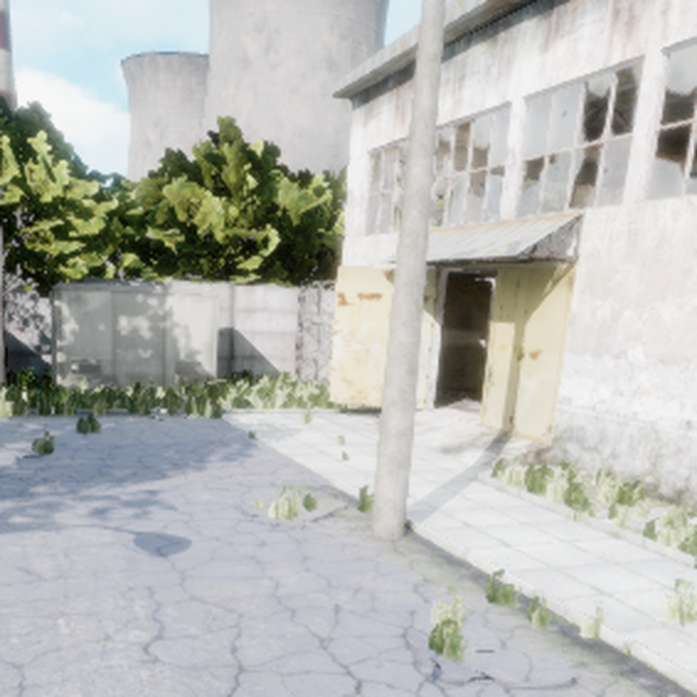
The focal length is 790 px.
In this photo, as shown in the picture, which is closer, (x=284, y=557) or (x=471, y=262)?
(x=284, y=557)

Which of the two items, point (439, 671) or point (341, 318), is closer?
point (439, 671)

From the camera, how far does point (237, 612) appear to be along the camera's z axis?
8143 mm

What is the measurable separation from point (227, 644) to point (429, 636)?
6.62 ft

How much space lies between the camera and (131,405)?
21.7m

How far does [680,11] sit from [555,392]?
7.18 m

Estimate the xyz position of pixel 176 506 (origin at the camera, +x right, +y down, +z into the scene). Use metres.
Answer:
(-2.81, 2.58, 12.35)

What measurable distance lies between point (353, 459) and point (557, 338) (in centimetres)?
520

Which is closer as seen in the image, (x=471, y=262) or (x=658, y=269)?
(x=658, y=269)

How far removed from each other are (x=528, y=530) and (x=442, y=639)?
5.24 m

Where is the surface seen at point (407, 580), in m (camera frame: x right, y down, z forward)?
(0.74, 2.93, 9.61)

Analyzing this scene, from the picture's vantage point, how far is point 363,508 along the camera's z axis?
1278cm

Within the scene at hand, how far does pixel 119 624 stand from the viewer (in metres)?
7.56

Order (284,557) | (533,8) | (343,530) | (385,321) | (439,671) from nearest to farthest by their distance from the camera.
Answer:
1. (439,671)
2. (284,557)
3. (343,530)
4. (533,8)
5. (385,321)

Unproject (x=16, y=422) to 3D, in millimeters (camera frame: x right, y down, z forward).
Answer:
(-8395, 1900, 19246)

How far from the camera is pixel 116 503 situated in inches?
482

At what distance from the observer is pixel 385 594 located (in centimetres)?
902

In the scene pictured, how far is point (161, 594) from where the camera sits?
27.8ft

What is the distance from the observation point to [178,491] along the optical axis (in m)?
13.3

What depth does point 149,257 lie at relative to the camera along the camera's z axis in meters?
33.8

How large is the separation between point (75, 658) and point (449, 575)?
5.00m

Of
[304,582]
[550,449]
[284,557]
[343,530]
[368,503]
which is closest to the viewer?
[304,582]

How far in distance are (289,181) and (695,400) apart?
81.0ft
